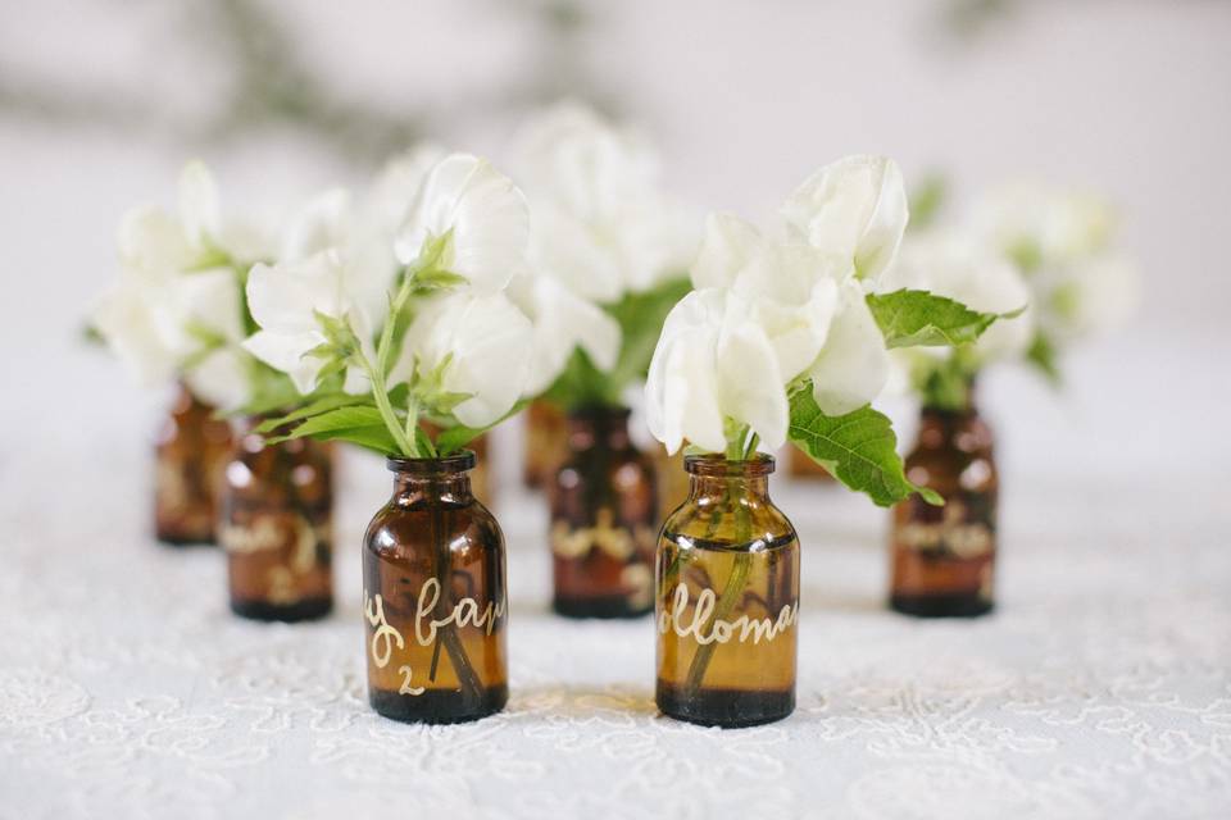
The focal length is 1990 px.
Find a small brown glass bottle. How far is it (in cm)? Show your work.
Position in the image: (435, 597)
Edges: (430, 459), (437, 720)
Span in the image = √((437 − 430)² + (720 − 459)²) = 261 px
True span ≈ 6.0 cm
Depth = focal length × true span / span in the image = 1990 × 6.0 / 261 = 45.7 cm
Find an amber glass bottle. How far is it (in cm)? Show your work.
Position in the image: (728, 598)
Edges: (726, 724), (728, 463)
Span in the image = √((728 − 726)² + (724 − 463)²) = 261 px
True span ≈ 6.0 cm
Depth = focal length × true span / span in the image = 1990 × 6.0 / 261 = 45.7 cm
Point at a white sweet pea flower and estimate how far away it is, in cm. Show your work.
Position in the image: (598, 205)
Edges: (541, 113), (649, 287)
Span in the image = √((649 − 541)² + (287 − 113)²) = 205 px
True span ≈ 5.7 cm
Depth = focal length × true span / span in the image = 1990 × 5.7 / 205 = 55.3 cm
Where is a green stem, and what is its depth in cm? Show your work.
Position in the image: (727, 593)
Edges: (694, 696), (735, 481)
Span in the image = √((735 − 694)² + (696 − 481)²) = 219 px
True span ≈ 5.0 cm
Depth = focal length × true span / span in the image = 1990 × 5.0 / 219 = 45.4 cm
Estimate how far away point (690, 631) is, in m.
0.453
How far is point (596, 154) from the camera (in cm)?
55.3
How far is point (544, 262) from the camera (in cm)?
52.4
